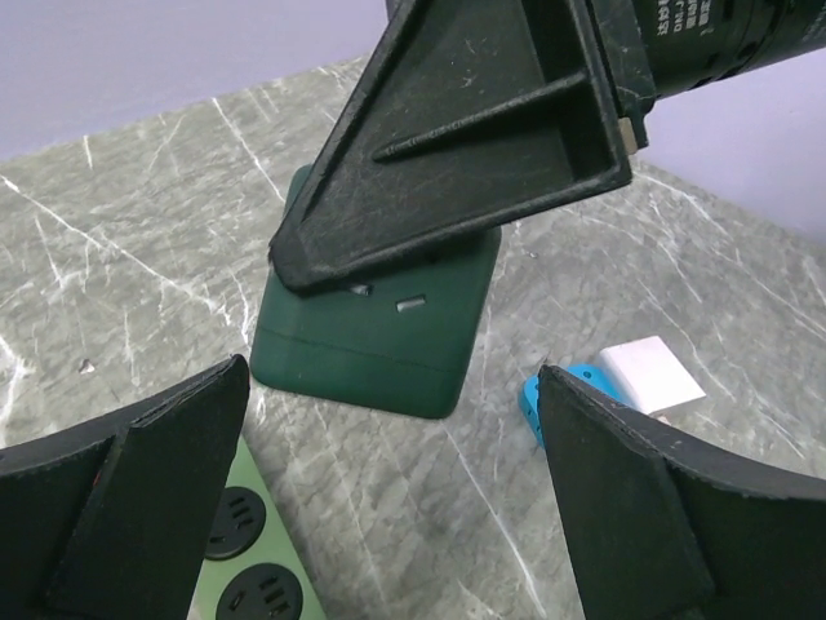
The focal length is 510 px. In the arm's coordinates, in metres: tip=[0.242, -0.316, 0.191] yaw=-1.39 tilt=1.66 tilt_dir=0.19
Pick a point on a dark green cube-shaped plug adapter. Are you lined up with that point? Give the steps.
Dark green cube-shaped plug adapter: pixel (385, 342)
Spot straight below the gripper: (391, 373)
Gap right in the image ~ -0.003 m
Gap up in the image ~ -0.012 m, ignoring height (the point only appears above the landing spot because of the viewpoint)
Image right, in the arm's axes = (cos(yaw), sin(yaw)) = (cos(-1.39), sin(-1.39)) = (0.180, -0.984)
Image up, in the arm's axes = (-sin(yaw), cos(yaw)) = (0.984, 0.180)
Move = gap right * image right + gap up * image up = -0.003 * (0.180, -0.984) + (-0.012) * (0.984, 0.180) = (-0.012, 0.001) m
Goal = tip + move = (0.242, -0.316) + (-0.012, 0.001) = (0.230, -0.315) m
Distance to move = sqrt((-0.012)**2 + 0.001**2) = 0.012 m
Lined up (within 0.02 m)? 0.012 < 0.02, so yes
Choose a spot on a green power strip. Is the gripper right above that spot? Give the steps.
Green power strip: pixel (274, 548)
Spot straight below the gripper: (391, 373)
Gap right in the image ~ -0.045 m
Gap up in the image ~ -0.006 m
Image right, in the arm's axes = (cos(yaw), sin(yaw)) = (cos(-1.39), sin(-1.39)) = (0.180, -0.984)
Image up, in the arm's axes = (-sin(yaw), cos(yaw)) = (0.984, 0.180)
Move = gap right * image right + gap up * image up = -0.045 * (0.180, -0.984) + (-0.006) * (0.984, 0.180) = (-0.014, 0.043) m
Goal = tip + move = (0.242, -0.316) + (-0.014, 0.043) = (0.228, -0.273) m
Distance to move = sqrt((-0.014)**2 + 0.043**2) = 0.045 m
Lined up (within 0.02 m)? 0.045 >= 0.02, so no
